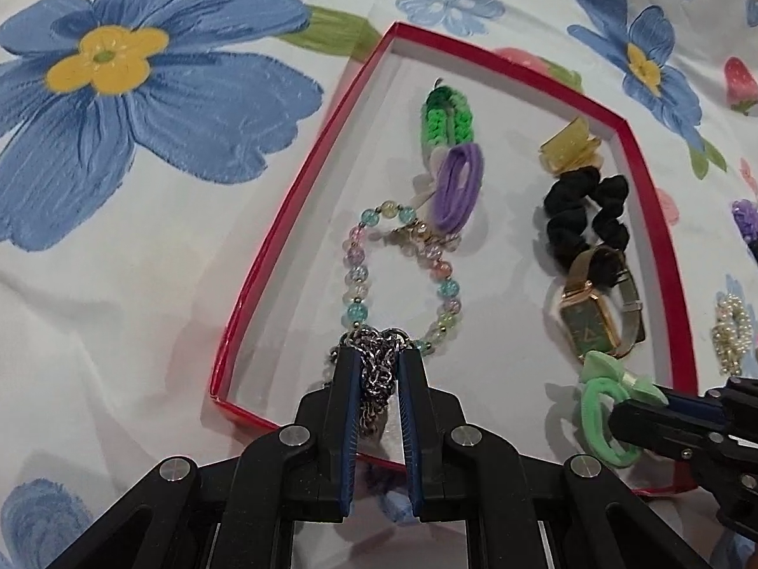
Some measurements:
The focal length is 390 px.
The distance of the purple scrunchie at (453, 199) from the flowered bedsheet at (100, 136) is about 0.18 m.
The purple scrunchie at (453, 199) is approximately 0.02 m in width.
